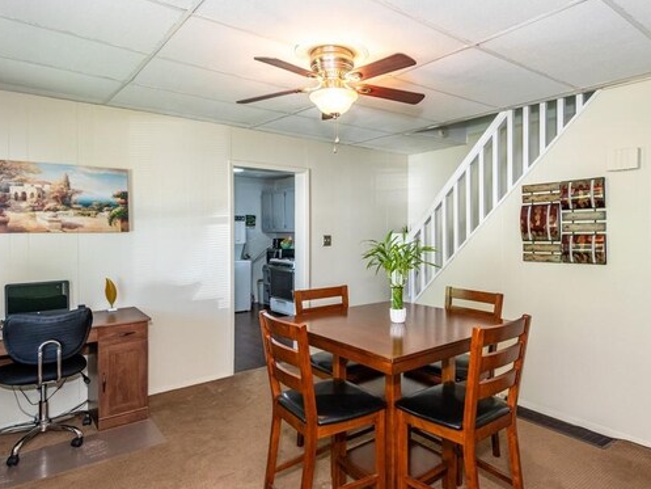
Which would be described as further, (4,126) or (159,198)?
(159,198)

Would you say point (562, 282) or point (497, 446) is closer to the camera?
point (497, 446)

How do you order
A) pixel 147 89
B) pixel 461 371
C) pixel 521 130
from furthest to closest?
pixel 521 130
pixel 147 89
pixel 461 371

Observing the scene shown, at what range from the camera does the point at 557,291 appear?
132 inches

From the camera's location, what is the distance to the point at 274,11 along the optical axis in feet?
6.68

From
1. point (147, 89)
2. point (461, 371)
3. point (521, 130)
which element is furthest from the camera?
point (521, 130)

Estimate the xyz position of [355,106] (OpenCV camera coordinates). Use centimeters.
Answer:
(24, -108, 359)

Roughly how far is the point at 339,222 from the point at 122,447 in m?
3.00

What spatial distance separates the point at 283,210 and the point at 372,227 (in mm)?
2501

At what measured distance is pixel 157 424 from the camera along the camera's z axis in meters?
3.28

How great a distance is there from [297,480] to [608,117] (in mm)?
3087

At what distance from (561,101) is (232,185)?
2.86 m

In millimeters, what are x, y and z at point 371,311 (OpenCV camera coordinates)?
(299, 435, 2914)

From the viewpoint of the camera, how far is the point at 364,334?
228 centimetres

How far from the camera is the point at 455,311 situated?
114 inches

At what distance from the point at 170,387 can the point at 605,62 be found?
157 inches

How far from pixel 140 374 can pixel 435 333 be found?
221 centimetres

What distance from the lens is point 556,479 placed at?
8.14ft

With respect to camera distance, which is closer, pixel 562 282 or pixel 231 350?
pixel 562 282

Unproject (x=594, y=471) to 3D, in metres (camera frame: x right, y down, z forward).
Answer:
(1.57, 1.33, 2.56)

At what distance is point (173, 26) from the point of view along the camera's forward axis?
222 centimetres

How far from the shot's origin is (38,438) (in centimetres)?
309

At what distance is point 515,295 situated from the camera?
3616 millimetres
